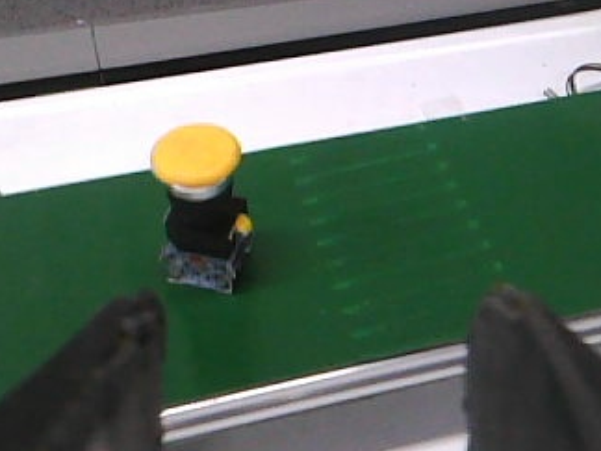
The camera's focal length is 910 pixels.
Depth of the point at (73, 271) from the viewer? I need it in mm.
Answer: Around 434 millimeters.
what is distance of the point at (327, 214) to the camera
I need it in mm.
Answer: Around 454 millimeters.
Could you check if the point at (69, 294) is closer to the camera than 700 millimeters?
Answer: Yes.
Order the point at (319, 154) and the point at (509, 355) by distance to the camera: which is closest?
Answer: The point at (509, 355).
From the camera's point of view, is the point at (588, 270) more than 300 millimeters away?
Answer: Yes.
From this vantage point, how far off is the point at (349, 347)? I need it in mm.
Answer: Around 399 millimeters.
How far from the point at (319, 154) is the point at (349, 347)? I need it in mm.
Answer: Around 126 millimeters.
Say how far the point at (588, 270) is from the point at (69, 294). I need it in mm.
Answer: Around 240 millimeters.
